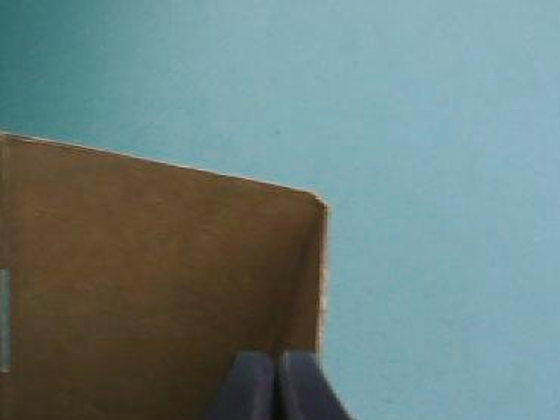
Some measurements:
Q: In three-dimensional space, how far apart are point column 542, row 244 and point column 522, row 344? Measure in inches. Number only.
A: 2.8
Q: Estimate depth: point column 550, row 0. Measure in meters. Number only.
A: 0.595
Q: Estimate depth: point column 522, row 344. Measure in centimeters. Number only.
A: 43.4
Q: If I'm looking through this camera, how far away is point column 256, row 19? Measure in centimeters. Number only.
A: 52.9
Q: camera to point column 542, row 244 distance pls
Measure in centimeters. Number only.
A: 47.3
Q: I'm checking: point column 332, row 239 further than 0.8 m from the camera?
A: no
